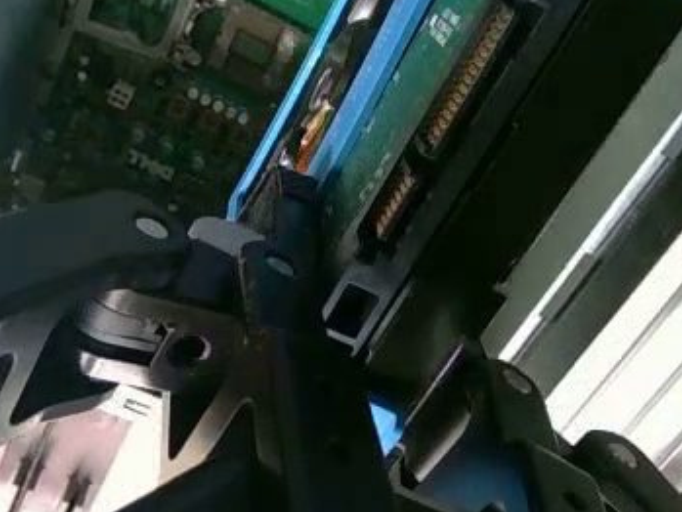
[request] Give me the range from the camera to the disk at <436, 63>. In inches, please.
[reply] Roughly 5.2 inches.
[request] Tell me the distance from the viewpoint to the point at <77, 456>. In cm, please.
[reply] Maybe 54.0 centimetres.
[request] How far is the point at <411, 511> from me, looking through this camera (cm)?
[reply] Somewhere near 8.6 centimetres.
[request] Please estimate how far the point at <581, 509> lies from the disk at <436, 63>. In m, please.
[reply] ~0.075 metres
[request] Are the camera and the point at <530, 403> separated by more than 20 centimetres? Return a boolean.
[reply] false
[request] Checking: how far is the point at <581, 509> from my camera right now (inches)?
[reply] Somewhere near 3.6 inches.
